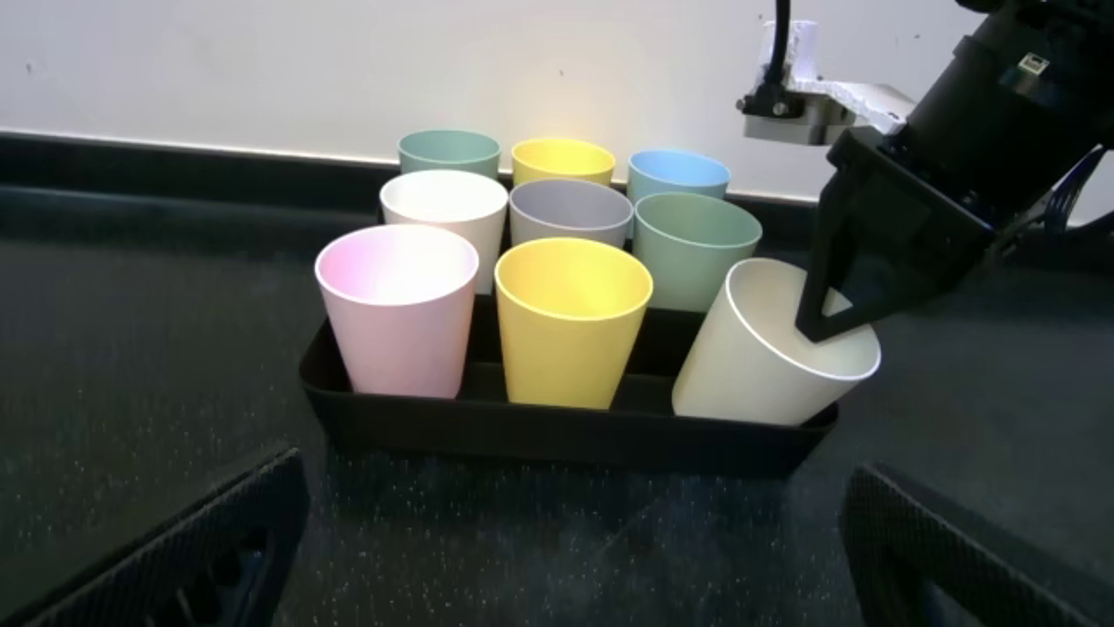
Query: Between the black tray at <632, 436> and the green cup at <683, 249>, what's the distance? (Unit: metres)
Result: distance from the black tray at <632, 436> to the green cup at <683, 249> is roughly 0.109 m
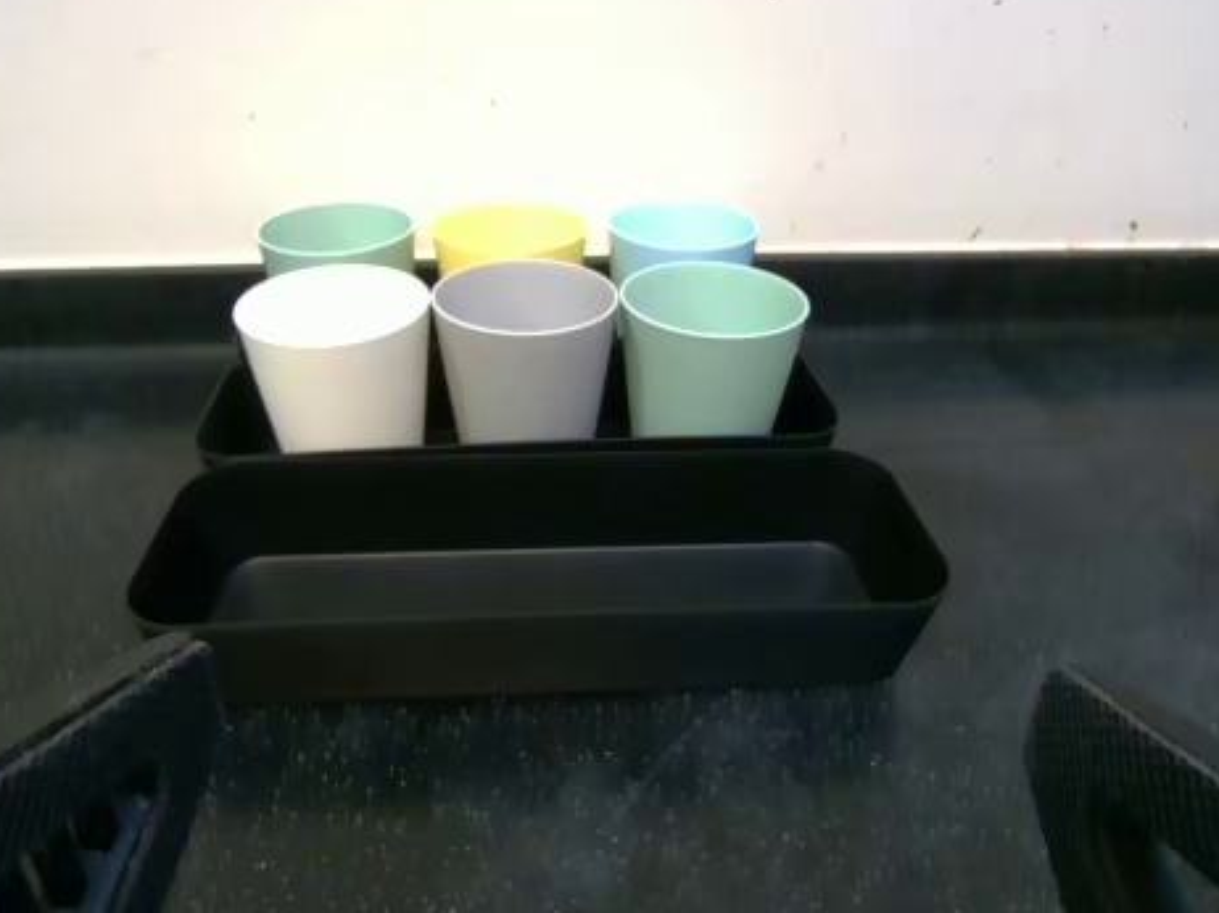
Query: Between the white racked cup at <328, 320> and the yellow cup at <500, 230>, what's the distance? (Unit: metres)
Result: distance from the white racked cup at <328, 320> to the yellow cup at <500, 230> is roughly 0.113 m
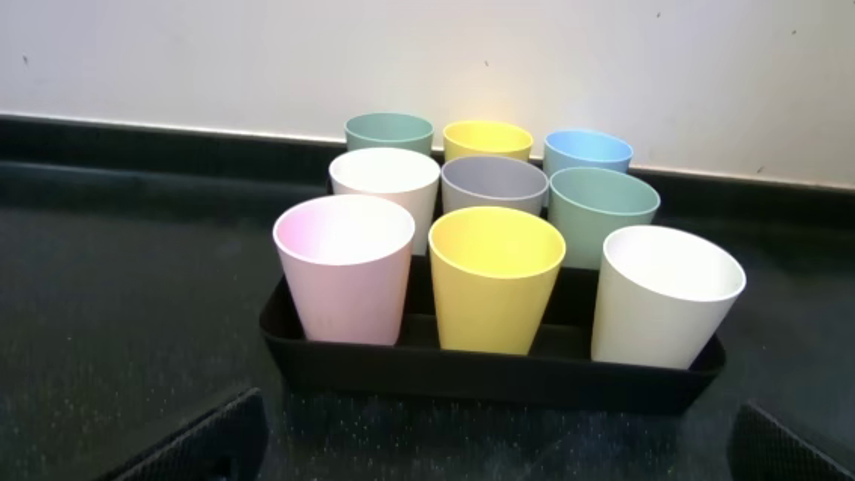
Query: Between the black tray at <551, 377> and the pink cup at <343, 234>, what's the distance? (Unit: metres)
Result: distance from the black tray at <551, 377> to the pink cup at <343, 234> is roughly 0.148 m
